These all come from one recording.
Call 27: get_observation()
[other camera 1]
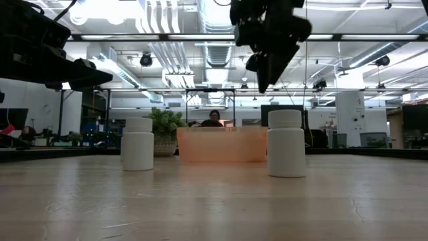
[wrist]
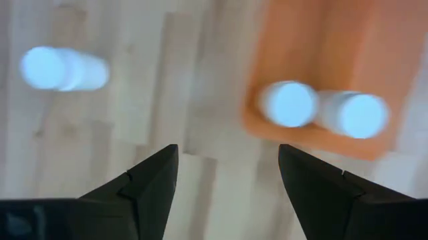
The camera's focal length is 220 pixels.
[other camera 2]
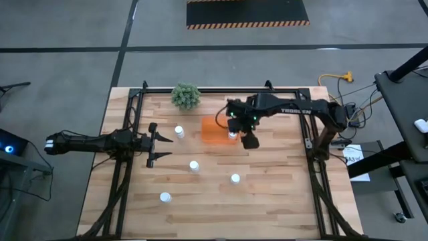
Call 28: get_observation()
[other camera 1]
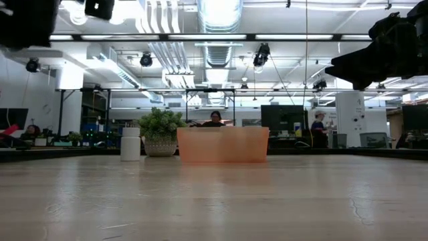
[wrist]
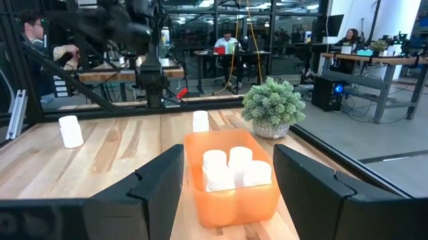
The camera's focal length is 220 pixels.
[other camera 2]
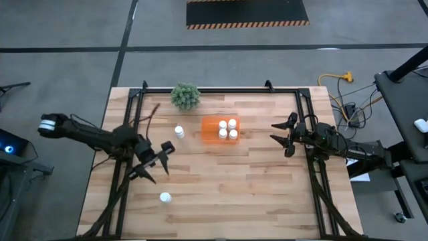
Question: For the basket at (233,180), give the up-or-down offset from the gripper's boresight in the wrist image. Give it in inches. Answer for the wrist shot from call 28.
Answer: 5.4 down

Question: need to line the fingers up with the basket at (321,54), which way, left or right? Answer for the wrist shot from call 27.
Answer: right

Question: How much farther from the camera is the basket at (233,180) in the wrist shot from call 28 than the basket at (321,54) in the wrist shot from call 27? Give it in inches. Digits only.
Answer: 3.1

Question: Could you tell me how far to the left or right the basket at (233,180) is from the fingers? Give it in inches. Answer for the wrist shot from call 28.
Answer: 0.8 right

